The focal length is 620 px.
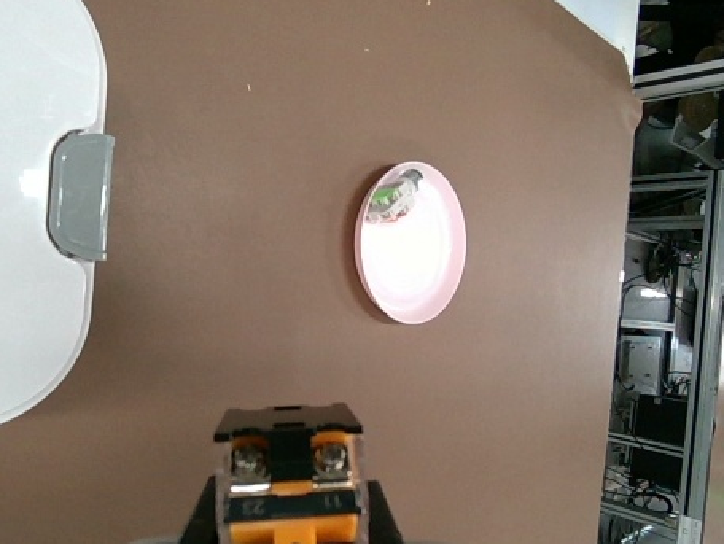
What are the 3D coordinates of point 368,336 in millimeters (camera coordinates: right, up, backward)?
(6, -71, -675)

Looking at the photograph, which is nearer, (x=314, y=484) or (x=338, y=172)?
(x=314, y=484)

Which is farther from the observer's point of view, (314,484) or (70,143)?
(70,143)

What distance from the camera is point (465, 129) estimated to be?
78.8 cm

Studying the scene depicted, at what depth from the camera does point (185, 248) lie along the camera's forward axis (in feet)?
1.689

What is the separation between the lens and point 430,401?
753mm

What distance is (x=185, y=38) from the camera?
0.513m

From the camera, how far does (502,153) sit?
847mm

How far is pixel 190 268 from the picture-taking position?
519 mm

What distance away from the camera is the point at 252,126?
1.842 ft

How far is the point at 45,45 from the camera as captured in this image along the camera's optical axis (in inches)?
11.59

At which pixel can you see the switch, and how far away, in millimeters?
(291, 509), 112 millimeters

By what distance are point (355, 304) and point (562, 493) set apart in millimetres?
580

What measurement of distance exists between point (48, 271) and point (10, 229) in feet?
0.085

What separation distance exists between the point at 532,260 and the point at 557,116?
0.225 meters

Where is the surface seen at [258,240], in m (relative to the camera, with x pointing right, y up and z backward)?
(-0.096, 0.028, -0.569)

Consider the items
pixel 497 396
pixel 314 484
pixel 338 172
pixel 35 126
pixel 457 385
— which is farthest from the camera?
pixel 497 396

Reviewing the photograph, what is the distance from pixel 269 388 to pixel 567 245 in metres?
0.597
